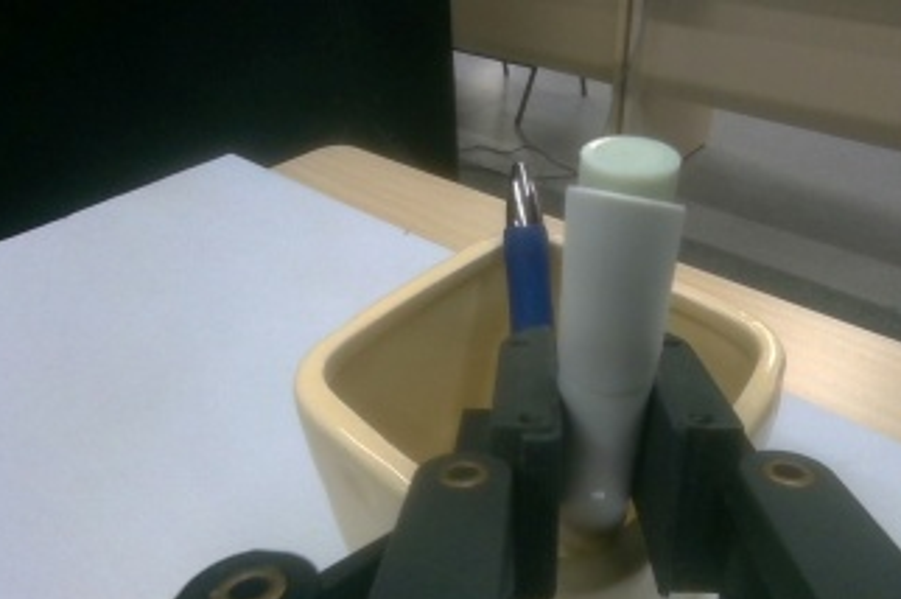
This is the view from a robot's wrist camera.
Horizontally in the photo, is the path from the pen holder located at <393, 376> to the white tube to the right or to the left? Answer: right
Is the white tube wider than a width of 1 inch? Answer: no
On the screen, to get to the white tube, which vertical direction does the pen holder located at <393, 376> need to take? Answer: up
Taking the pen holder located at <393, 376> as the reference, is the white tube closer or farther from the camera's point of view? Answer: closer
